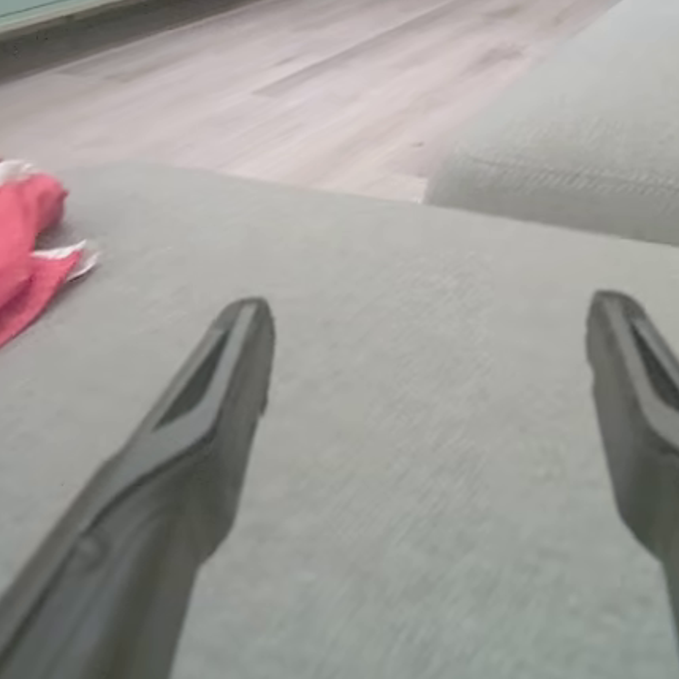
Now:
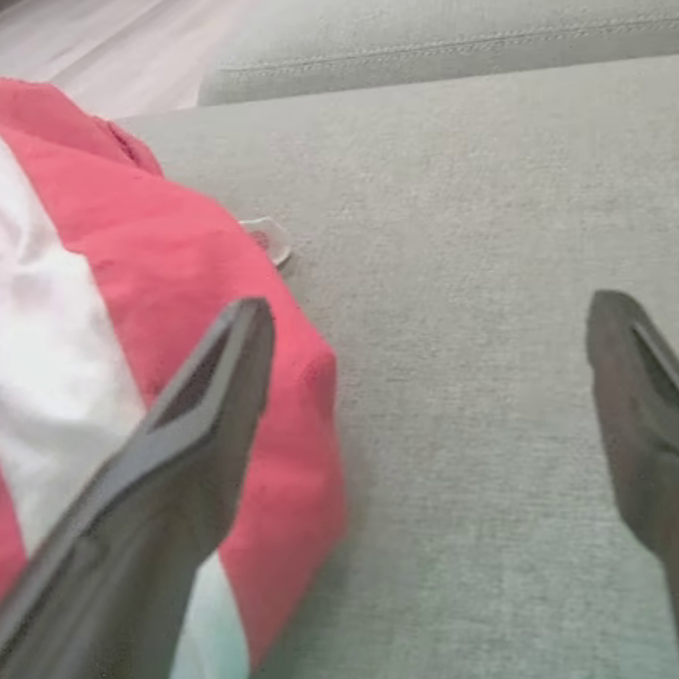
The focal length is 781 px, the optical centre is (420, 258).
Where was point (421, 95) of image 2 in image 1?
out of view
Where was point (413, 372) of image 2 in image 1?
out of view
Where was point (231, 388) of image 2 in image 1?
on the gripper
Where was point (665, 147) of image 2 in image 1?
out of view
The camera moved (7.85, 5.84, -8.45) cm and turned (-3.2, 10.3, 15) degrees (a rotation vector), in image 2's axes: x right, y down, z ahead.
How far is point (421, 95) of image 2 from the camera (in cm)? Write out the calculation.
In image 1: out of view, so can't triangulate
Depth ≈ 42.5 cm
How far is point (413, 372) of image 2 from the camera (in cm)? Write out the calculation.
In image 1: out of view, so can't triangulate
Depth ≈ 23.1 cm
